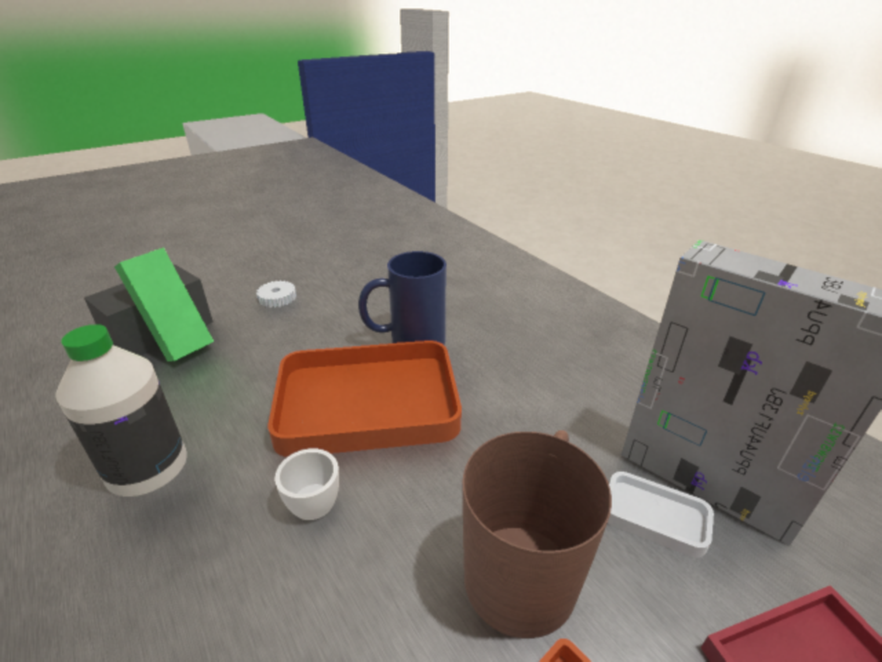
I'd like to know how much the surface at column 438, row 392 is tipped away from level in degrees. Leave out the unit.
0
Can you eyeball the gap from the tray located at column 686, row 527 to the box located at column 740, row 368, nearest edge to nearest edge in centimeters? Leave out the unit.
1.3
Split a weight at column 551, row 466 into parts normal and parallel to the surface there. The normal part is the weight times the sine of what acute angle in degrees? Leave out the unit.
2
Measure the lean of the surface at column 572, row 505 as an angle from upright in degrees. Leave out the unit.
2
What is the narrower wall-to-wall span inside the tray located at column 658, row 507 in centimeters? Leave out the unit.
4.1
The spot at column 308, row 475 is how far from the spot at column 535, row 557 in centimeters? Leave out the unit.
23.1
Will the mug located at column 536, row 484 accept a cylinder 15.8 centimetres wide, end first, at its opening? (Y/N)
N
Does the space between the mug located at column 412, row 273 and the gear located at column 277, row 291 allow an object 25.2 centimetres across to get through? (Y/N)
N
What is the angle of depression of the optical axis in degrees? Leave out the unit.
35
